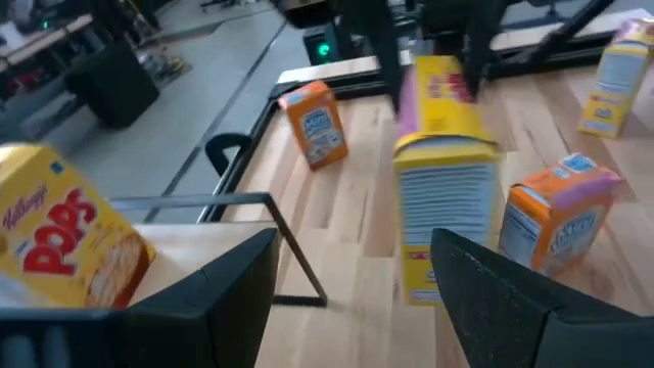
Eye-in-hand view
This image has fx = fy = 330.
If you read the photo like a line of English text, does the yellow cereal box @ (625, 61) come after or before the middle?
after
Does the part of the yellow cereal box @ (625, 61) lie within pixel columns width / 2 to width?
yes
